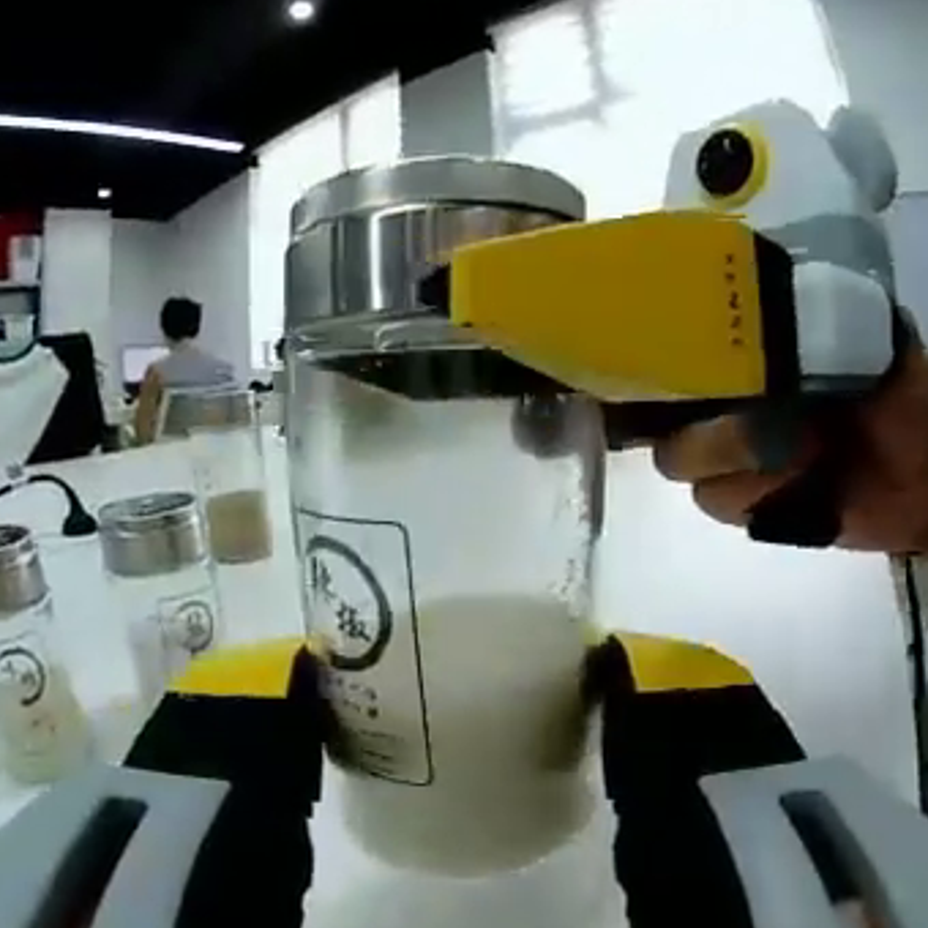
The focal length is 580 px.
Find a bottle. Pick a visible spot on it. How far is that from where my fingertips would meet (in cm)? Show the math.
Where the fingertips would meet: pixel (453, 611), depth ≈ 12.4 cm
Bottle: pixel (443, 468), depth ≈ 7.8 cm
Forward = object depth − fingertip depth = 7.8 − 12.4 = -4.6 cm
Right of the fingertips ≈ 0.0 cm
Down from the fingertips ≈ -4.0 cm
Straight-line distance = √(forward² + right² + down²) = √((-4.6)² + 0.0² + (-4.0)²) = 6.1 cm
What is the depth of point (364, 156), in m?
3.355
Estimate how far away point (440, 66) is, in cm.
287.8
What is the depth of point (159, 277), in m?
4.850
